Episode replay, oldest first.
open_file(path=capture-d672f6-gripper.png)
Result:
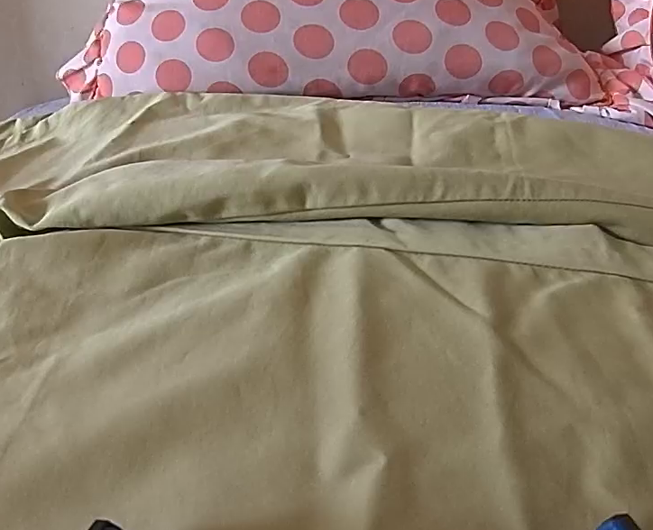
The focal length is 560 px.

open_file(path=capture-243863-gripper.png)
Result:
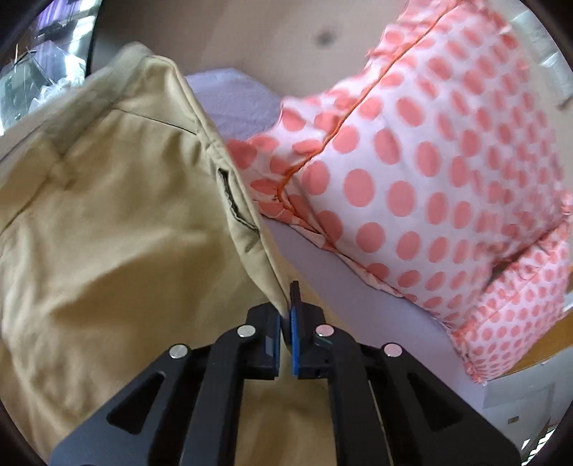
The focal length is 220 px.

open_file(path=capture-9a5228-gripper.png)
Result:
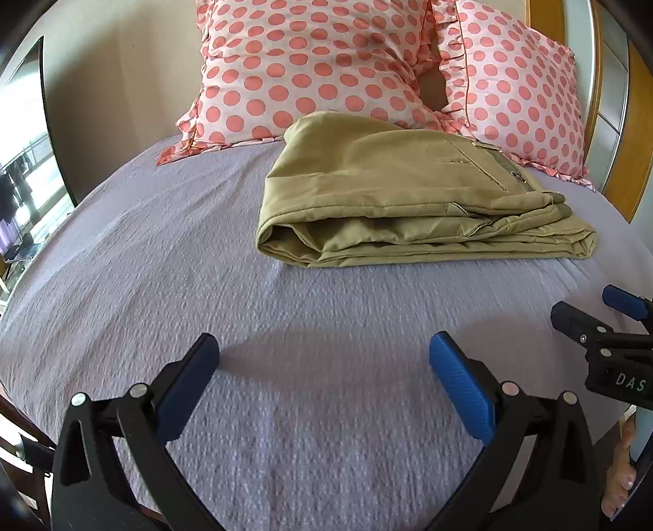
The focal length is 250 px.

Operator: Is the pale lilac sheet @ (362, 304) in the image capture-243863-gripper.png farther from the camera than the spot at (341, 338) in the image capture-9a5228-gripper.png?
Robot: Yes
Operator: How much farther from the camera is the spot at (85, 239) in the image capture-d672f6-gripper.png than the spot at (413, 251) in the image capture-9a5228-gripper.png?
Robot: 0.067m
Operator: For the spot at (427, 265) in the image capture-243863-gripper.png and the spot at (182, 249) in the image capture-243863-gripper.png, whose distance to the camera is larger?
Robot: The spot at (427, 265) in the image capture-243863-gripper.png
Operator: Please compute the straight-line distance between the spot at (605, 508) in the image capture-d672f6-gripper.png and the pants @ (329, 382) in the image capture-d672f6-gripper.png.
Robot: About 0.078m
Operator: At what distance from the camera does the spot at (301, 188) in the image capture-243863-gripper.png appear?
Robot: About 0.183m
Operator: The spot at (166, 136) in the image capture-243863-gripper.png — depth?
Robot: About 0.143m
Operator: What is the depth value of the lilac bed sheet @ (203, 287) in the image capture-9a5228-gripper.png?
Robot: About 0.135m
